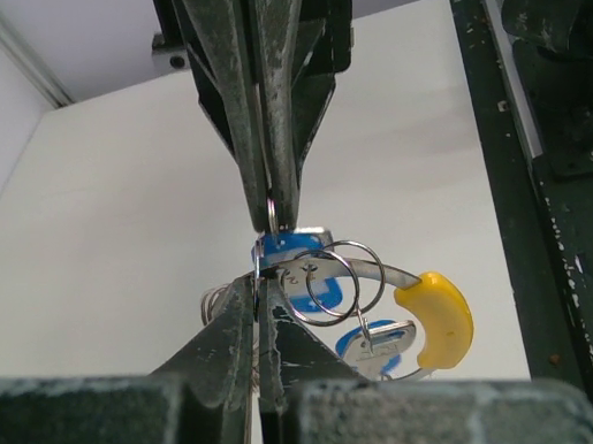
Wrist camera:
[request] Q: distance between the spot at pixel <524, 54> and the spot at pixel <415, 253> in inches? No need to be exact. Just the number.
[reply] 10
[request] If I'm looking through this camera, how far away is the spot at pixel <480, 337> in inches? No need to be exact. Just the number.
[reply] 15
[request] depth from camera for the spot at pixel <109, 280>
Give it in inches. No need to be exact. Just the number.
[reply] 22
